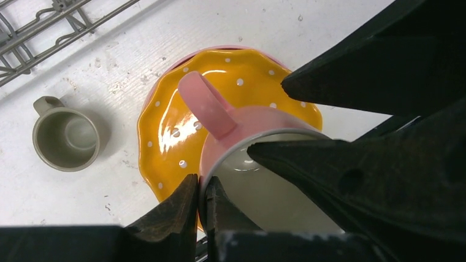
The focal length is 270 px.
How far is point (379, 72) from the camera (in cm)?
10.5
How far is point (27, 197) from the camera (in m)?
0.328
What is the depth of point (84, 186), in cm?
33.3
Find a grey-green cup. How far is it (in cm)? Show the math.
Location: (65, 138)
Opposite edges: (66, 107), (66, 171)
Apparent size = 171 - 107 = 64 px
Physical size ~ 6.7 cm
Depth = focal length * physical size / apparent size = 270 * 6.7 / 64 = 28.3 cm
